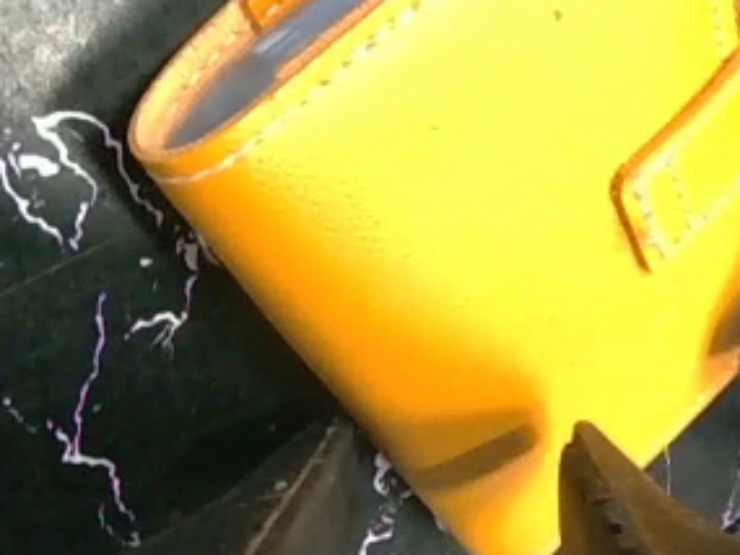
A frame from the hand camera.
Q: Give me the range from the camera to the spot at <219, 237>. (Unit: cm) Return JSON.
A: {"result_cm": 11.1}
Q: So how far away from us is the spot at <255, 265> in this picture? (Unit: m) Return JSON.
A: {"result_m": 0.113}
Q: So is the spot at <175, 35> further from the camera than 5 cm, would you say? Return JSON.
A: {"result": true}
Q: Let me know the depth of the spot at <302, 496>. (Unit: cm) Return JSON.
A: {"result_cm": 11.3}
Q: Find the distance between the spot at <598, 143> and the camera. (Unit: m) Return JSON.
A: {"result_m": 0.126}
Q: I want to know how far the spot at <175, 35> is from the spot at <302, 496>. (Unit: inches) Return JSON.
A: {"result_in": 2.0}
